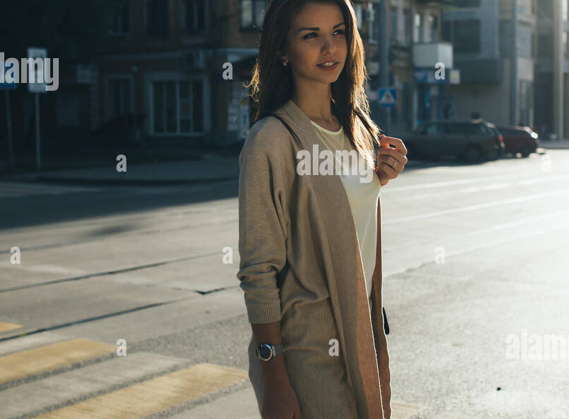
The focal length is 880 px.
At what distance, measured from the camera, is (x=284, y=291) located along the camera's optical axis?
2.43 metres

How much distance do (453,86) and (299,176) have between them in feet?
196

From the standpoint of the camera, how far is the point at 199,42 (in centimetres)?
3529

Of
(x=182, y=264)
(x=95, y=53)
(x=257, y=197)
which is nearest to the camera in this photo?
(x=257, y=197)

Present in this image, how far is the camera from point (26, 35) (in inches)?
1165

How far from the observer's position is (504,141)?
3815cm

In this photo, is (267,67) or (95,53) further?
(95,53)

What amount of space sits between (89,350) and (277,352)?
13.6ft

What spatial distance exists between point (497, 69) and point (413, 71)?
14.4m

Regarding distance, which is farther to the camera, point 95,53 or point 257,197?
point 95,53

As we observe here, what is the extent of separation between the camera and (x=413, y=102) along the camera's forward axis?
46.6 meters

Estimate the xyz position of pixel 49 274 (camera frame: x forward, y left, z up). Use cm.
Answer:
(921, 242, -66)

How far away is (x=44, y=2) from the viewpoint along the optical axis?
29711 millimetres

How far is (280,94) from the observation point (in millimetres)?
2508

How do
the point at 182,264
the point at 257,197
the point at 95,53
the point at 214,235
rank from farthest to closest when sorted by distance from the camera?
the point at 95,53 → the point at 214,235 → the point at 182,264 → the point at 257,197

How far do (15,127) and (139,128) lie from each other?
6.65 metres

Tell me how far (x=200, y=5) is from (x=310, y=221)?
34189mm

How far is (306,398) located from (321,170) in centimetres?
63

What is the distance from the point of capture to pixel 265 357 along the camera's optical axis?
2.36 metres

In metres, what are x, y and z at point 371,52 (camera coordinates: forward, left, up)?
(39.62, -3.95, 7.15)

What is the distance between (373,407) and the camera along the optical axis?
97.5 inches

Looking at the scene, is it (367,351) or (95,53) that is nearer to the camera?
(367,351)

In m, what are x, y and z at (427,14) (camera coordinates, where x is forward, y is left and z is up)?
(48.04, -7.94, 10.79)
